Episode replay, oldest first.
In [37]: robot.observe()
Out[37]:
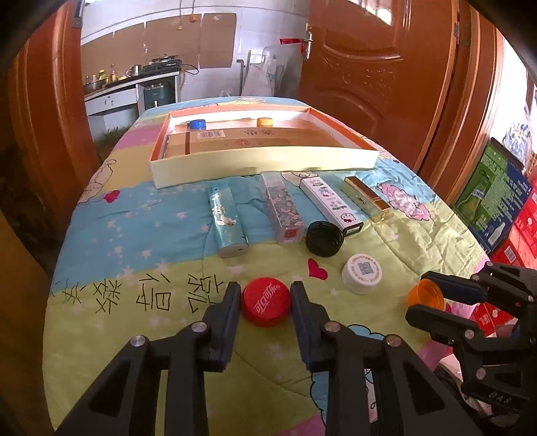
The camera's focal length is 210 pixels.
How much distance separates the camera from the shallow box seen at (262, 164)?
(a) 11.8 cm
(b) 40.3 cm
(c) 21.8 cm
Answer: c
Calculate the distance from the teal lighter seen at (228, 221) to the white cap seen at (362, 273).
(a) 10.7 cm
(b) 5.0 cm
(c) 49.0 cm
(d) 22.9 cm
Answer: a
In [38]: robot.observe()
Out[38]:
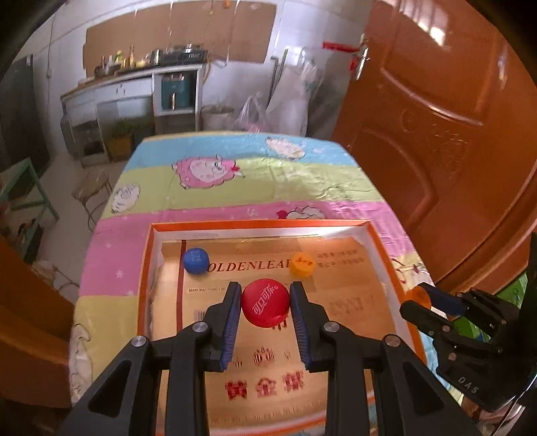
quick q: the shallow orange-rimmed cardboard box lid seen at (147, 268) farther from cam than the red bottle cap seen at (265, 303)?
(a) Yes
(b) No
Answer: a
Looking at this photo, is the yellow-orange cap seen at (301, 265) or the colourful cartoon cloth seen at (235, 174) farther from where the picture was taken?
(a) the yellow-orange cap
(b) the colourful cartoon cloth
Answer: b
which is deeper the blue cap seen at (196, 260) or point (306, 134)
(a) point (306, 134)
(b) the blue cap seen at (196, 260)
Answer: a
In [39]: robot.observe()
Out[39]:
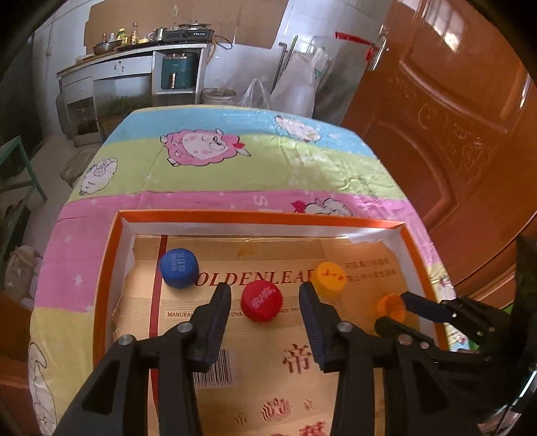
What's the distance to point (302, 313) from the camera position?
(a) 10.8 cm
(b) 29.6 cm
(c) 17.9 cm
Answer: a
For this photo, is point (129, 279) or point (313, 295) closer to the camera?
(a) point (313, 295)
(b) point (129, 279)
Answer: a
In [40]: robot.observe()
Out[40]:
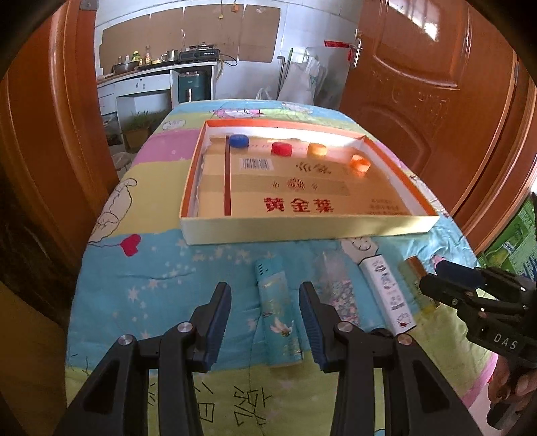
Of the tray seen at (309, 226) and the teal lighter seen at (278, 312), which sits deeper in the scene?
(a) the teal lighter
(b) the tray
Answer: b
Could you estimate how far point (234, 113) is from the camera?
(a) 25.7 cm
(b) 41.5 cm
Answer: b
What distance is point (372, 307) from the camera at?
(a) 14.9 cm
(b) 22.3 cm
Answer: a
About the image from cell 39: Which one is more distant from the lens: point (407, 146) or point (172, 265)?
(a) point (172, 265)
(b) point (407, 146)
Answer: b
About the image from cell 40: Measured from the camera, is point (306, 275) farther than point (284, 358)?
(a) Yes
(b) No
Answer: a
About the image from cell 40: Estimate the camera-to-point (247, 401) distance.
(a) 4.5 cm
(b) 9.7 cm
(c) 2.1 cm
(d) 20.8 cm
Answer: b
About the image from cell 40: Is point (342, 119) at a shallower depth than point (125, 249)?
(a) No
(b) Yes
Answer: a
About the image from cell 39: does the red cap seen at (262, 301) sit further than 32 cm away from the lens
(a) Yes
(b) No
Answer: b
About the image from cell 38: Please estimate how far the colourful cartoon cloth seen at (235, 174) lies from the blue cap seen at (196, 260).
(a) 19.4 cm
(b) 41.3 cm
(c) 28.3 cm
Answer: a
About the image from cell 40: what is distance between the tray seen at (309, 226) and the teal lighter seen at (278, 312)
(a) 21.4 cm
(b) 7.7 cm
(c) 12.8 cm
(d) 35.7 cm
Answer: b
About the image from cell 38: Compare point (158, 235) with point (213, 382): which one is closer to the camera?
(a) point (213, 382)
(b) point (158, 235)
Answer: a
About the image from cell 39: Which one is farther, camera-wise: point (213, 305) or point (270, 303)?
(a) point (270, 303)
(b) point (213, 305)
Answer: a
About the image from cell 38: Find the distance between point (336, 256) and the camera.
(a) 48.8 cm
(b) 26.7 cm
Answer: b
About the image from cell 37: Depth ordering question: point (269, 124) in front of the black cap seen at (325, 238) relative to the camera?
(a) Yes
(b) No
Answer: b
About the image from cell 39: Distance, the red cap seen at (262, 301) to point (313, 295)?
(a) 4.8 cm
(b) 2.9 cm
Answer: a
